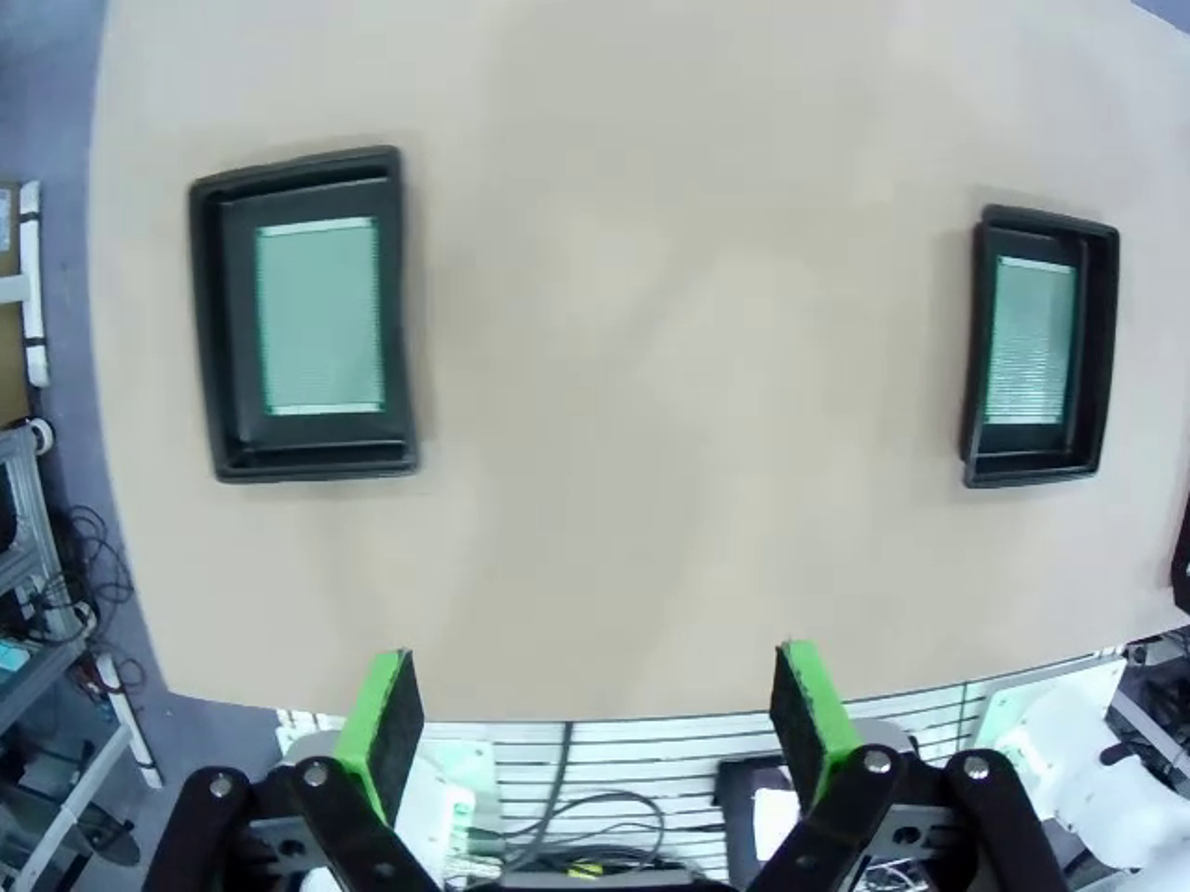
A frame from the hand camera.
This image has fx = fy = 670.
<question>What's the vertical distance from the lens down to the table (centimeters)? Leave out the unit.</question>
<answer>40.1</answer>
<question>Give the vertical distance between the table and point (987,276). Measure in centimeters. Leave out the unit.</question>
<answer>2.0</answer>
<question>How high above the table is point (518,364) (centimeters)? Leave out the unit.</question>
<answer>0.0</answer>
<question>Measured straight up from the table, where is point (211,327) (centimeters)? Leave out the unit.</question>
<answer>2.8</answer>
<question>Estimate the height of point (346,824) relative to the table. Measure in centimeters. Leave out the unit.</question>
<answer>33.3</answer>
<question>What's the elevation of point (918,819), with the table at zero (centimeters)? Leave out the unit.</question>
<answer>33.8</answer>
